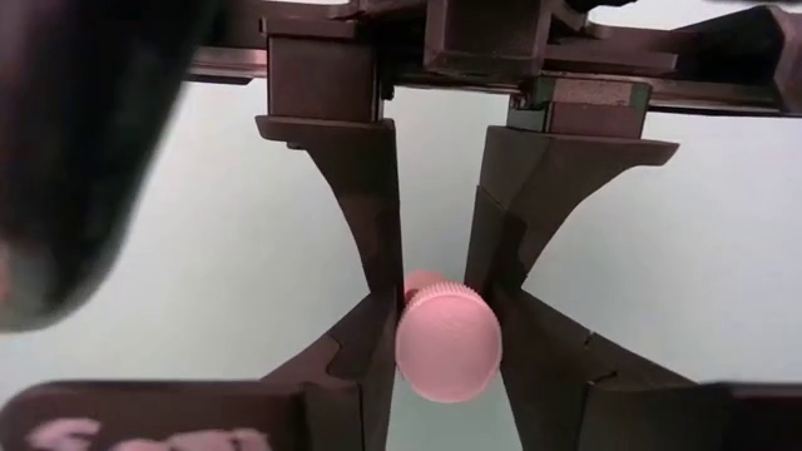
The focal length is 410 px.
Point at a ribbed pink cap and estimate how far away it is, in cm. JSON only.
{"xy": [447, 345], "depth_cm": 9.3}
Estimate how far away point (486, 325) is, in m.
0.093
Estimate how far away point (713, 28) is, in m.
0.087
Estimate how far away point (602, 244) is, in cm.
16.7
